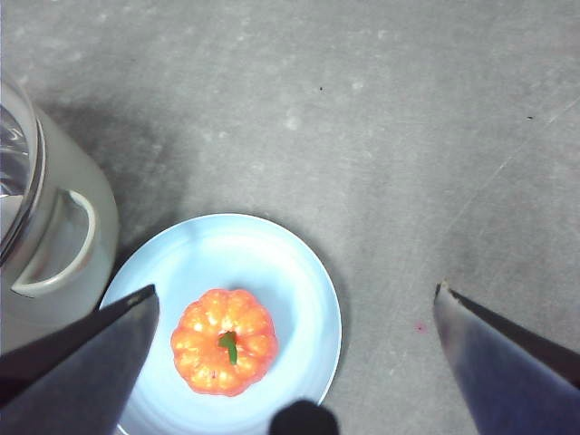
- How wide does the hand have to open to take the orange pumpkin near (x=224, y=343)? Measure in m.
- 0.073 metres
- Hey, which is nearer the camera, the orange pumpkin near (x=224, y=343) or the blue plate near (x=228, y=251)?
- The orange pumpkin
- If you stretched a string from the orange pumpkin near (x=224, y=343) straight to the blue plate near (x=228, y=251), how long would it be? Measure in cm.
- 10.4 centimetres
